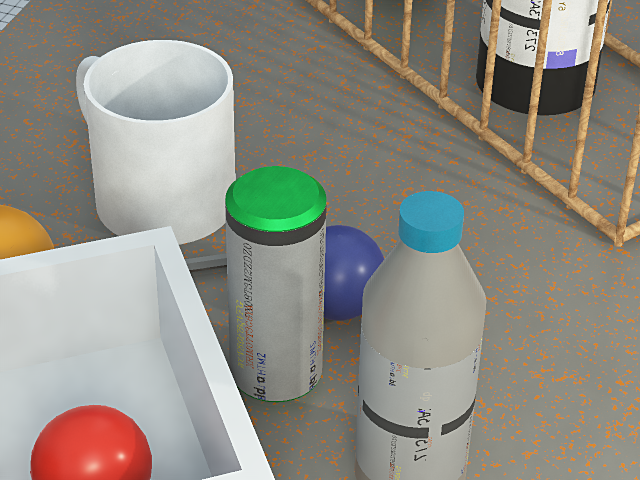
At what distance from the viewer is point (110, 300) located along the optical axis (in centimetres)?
85.6

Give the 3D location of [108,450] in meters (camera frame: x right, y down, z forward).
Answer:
(-0.105, 0.104, 0.744)

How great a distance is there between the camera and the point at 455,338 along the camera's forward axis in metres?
0.714

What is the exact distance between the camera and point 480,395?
2.820 ft

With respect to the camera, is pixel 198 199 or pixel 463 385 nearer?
pixel 463 385

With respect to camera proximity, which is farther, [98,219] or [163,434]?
[98,219]

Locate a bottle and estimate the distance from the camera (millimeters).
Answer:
(420, 349), 715 millimeters

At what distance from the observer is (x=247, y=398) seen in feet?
2.803

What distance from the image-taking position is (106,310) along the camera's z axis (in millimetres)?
860

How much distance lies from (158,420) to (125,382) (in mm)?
36

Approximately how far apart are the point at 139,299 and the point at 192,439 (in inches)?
3.56

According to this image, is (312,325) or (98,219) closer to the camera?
(312,325)

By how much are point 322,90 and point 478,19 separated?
15.8 centimetres

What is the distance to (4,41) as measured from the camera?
3.720 feet

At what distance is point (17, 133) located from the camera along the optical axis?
3.428ft

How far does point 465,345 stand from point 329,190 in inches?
11.75

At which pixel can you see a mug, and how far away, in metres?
(163,153), 0.908 metres

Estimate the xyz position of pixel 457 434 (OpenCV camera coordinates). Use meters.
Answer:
(0.070, 0.099, 0.764)

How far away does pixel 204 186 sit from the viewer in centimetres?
93.7
